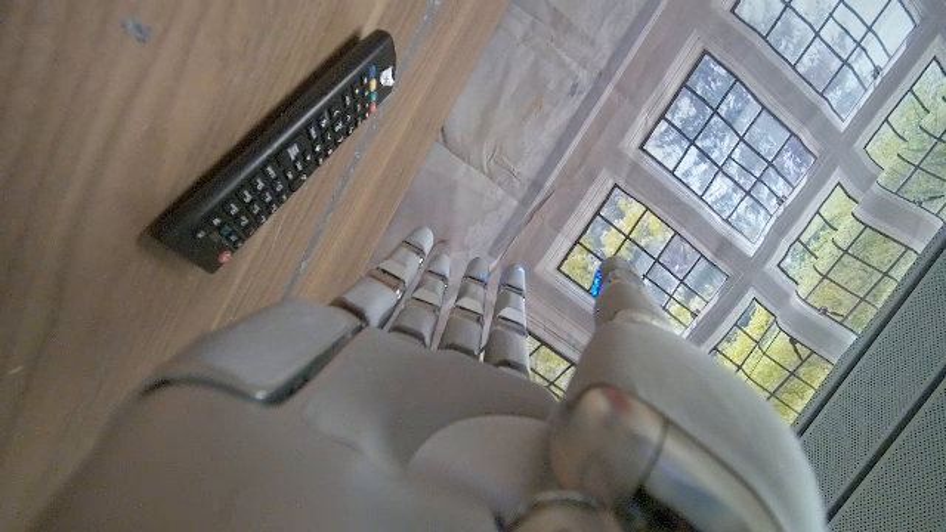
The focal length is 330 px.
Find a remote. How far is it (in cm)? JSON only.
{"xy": [218, 213], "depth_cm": 15.7}
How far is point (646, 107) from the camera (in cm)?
53.5
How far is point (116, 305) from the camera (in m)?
0.152
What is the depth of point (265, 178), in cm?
17.2
